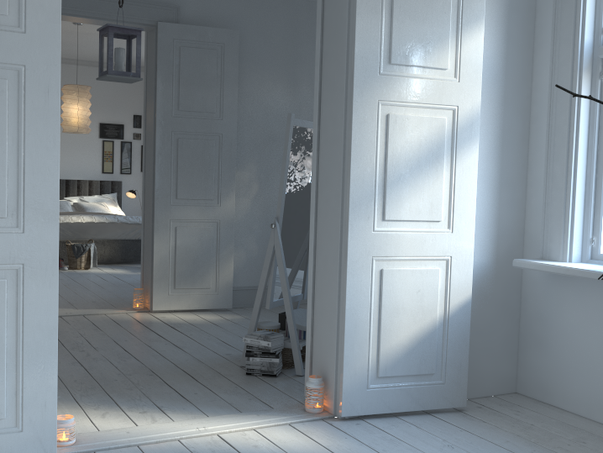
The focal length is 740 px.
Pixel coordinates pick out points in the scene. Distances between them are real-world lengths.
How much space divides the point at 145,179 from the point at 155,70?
91 centimetres

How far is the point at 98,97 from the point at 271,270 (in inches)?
311

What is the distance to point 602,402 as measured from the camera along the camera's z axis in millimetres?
3530

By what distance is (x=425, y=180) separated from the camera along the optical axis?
3.51m

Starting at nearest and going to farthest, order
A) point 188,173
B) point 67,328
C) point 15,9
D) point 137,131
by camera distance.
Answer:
point 15,9
point 67,328
point 188,173
point 137,131

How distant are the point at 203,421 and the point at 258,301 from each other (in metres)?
1.10

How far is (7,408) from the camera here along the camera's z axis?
2.76m

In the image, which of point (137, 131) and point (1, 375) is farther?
point (137, 131)

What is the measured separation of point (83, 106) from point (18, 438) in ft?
20.4

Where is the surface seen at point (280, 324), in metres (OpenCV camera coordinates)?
(-0.13, 0.62, 4.66)

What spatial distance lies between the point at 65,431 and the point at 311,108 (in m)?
4.33

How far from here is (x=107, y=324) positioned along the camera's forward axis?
5.57m

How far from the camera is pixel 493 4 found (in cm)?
379

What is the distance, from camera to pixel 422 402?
3.58 meters

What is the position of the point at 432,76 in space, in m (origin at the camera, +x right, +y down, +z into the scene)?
(0.61, -0.70, 3.49)

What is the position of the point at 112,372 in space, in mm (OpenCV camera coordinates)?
(-1062, 820, 4188)

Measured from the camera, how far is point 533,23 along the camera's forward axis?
3921 millimetres

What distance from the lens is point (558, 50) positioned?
3699mm

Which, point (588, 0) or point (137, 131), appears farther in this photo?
point (137, 131)

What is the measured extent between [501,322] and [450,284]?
0.56 meters

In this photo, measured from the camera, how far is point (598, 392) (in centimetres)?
355

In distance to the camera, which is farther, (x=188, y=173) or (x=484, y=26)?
(x=188, y=173)

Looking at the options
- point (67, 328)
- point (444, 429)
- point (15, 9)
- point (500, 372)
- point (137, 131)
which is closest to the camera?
point (15, 9)
